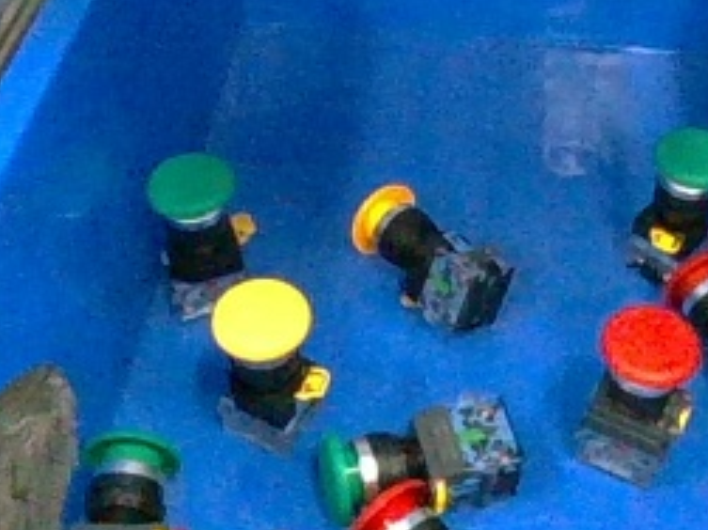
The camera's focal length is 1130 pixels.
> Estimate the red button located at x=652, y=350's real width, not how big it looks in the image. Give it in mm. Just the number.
39
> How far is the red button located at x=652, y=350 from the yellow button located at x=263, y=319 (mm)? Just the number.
154
